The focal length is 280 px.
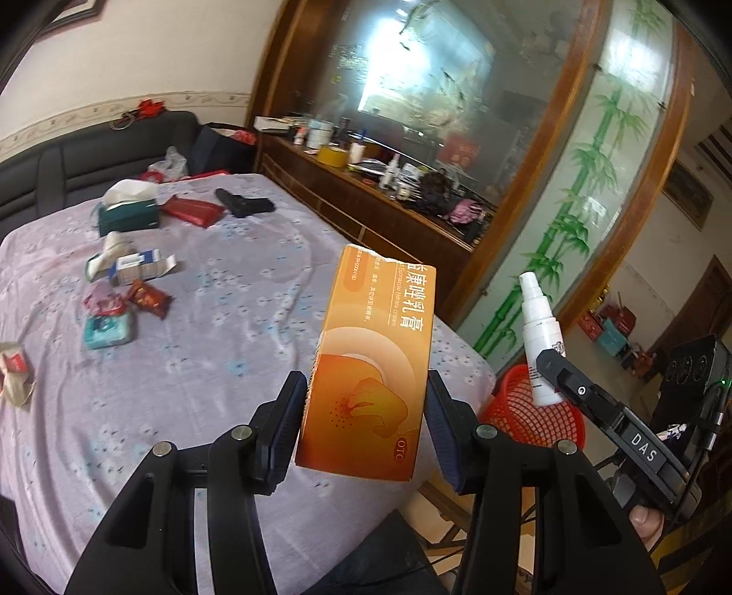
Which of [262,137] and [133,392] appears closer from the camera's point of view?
[133,392]

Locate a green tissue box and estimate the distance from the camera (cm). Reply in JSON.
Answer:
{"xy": [129, 215], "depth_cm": 38.9}

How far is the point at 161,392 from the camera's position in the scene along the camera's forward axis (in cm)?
25.0

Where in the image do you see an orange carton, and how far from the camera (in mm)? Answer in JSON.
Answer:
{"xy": [371, 366], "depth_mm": 102}

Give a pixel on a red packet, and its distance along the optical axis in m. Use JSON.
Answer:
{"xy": [193, 211], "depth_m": 0.516}

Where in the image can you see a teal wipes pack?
(109, 330)

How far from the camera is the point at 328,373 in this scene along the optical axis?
0.327 ft

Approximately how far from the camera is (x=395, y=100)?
77.8cm

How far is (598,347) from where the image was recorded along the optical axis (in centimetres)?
251.1

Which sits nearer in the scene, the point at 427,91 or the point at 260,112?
the point at 427,91

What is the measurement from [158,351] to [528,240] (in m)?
0.82

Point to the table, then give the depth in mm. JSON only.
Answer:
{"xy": [256, 348], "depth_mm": 347}

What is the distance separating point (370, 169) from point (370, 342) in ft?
2.59

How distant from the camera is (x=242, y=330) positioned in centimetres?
36.0

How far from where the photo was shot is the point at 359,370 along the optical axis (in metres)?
0.10

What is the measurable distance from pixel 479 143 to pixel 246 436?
33.18 inches

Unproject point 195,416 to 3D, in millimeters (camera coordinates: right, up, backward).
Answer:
(-184, -122, -249)

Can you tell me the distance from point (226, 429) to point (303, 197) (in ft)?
2.87

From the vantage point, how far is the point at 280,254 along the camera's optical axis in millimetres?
521

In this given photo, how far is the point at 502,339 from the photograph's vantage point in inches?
30.84

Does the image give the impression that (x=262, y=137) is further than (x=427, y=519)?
Yes

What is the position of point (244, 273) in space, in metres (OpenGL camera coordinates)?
(-0.204, 0.052, -0.447)

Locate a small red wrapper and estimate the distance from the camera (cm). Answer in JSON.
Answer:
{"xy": [150, 298], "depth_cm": 31.0}
